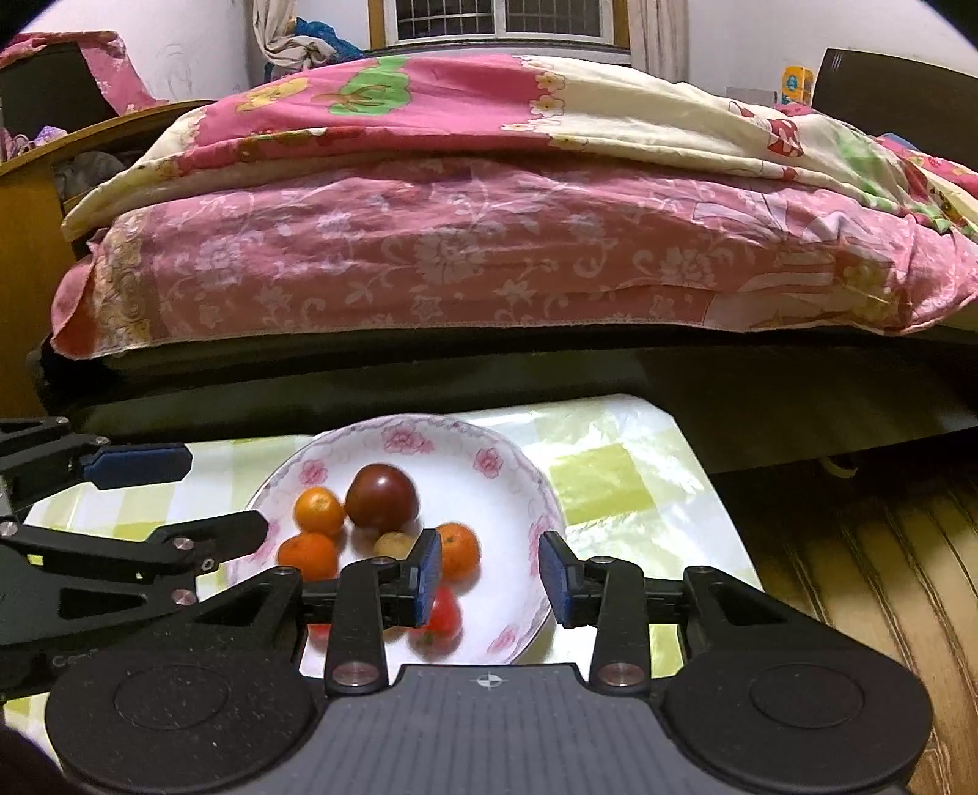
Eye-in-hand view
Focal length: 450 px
Is the dark red round fruit @ (382, 495) less wide than 6 centimetres?
Options: Yes | No

Yes

Which vertical direction in the frame gets the white floral plate @ (470, 476) over to the pink flowered cover @ (415, 241)?
Options: down | up

up

